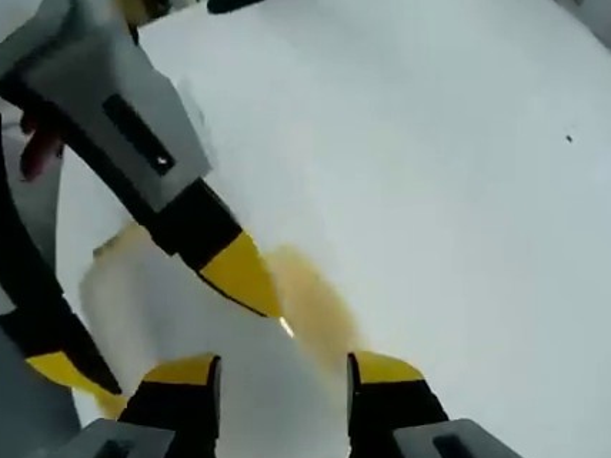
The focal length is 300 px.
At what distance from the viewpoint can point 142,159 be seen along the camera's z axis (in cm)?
7.0

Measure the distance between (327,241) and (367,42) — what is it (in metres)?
0.27

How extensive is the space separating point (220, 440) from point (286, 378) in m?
0.07

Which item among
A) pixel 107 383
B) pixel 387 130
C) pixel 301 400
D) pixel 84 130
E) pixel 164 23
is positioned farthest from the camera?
pixel 164 23

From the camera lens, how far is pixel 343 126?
0.881 ft

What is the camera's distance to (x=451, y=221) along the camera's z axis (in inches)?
8.97

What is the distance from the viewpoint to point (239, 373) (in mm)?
195

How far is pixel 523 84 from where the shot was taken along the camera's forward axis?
11.40 inches

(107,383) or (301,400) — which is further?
(301,400)

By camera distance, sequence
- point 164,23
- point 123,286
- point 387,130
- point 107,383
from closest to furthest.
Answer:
point 107,383
point 123,286
point 387,130
point 164,23

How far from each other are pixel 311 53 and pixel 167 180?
1.022ft

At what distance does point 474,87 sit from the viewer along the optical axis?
0.29 meters

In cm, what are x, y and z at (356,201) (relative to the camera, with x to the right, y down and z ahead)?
(4.1, -2.1, 23.9)

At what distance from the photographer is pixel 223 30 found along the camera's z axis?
35.2cm

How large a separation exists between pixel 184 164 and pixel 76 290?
0.24 metres

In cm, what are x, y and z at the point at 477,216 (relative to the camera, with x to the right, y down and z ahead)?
(14.7, -0.9, 22.8)

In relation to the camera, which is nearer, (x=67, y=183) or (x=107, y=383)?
(x=107, y=383)

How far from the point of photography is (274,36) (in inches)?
13.17

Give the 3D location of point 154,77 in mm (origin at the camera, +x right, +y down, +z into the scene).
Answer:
(-38, -39, 64)

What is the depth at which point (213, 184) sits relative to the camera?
25.2cm

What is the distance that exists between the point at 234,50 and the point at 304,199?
23.6 centimetres

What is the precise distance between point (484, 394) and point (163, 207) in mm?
243

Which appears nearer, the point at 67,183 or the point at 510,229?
the point at 510,229
